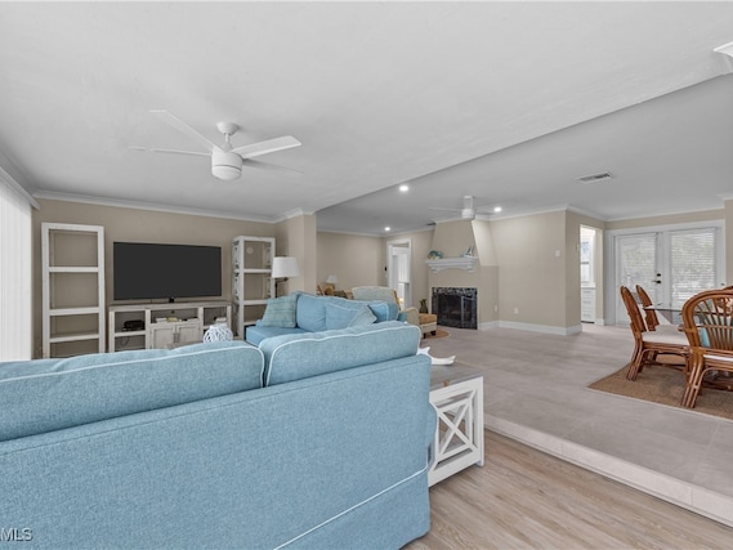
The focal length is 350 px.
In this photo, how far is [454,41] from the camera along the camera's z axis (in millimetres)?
1702

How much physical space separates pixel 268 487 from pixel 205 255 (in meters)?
5.20

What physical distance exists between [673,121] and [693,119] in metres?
0.13

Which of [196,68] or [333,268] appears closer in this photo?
[196,68]

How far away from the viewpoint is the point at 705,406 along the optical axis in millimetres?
2875

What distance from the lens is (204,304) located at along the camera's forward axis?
540 cm

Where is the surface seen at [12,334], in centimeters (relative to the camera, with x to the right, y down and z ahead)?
(-365, 61, 345)

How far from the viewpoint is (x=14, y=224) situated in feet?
11.8

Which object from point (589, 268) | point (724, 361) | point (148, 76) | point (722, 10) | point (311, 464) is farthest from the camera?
point (589, 268)

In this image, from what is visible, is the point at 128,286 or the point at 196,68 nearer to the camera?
the point at 196,68

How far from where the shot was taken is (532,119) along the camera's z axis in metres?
2.54

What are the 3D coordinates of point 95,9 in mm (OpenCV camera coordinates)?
(-1160, -1136, 1449)

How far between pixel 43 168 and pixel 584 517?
529 centimetres

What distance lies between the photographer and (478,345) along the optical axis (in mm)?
5431

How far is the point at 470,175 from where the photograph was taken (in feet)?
14.4

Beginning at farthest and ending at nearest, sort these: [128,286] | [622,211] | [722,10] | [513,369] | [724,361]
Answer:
[622,211] > [128,286] > [513,369] > [724,361] > [722,10]

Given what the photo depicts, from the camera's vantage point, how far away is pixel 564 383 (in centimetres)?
349

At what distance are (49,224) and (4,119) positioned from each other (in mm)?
2322

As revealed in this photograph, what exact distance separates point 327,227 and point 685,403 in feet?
23.2

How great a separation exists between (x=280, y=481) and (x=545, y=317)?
6.61 m

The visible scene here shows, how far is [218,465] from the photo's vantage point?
984 millimetres

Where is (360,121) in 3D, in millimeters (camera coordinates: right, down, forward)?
(-53, -1136, 2576)
